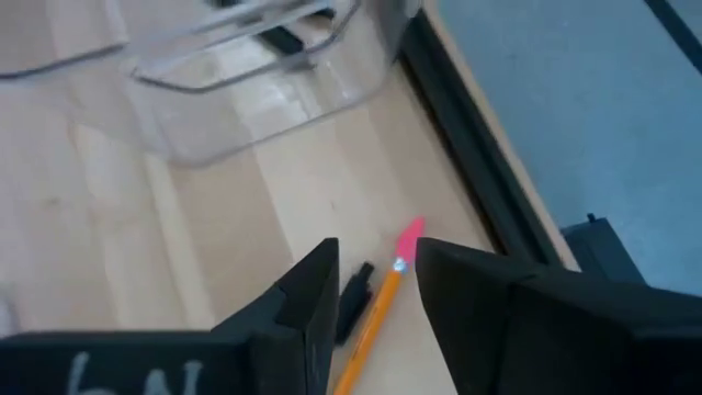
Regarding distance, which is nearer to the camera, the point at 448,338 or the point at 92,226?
the point at 448,338

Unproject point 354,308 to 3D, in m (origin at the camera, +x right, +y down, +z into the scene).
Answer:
(0.001, 0.056, 0.179)

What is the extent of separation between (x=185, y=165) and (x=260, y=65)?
0.074 meters

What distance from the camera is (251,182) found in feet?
0.647

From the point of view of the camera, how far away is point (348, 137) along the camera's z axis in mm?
204

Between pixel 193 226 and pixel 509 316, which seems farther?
pixel 193 226

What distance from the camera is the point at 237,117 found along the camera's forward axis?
0.678ft

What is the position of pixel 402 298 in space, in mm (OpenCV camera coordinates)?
(26, 52, 182)

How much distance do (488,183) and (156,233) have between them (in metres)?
0.178

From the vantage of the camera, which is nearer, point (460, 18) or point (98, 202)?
point (98, 202)

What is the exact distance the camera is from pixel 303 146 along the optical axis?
0.202 meters

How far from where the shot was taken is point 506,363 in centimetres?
6.2

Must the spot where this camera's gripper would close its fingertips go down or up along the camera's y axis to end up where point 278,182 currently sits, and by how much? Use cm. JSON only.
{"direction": "up", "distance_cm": 2.6}

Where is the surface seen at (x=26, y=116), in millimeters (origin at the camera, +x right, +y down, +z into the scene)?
(-190, -47, 206)

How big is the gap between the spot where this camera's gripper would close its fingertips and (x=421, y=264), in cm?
1.1

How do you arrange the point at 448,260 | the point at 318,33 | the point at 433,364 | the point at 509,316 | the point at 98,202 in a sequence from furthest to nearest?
the point at 318,33
the point at 98,202
the point at 433,364
the point at 448,260
the point at 509,316

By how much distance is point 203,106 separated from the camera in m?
0.208

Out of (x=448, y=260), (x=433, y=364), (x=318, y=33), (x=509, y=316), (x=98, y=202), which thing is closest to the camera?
(x=509, y=316)

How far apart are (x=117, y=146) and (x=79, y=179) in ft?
0.089

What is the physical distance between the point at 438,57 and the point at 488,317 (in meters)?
0.171

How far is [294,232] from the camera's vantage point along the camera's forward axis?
190mm

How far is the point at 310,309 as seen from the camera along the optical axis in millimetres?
64

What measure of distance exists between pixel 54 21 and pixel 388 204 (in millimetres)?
238

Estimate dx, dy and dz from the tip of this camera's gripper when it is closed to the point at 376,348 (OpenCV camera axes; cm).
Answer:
(0.2, 5.6, 6.6)

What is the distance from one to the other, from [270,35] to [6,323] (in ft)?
0.682

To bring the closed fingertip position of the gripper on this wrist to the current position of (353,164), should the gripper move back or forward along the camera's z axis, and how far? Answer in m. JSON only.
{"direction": "forward", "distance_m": 0.090}

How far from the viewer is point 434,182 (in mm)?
197
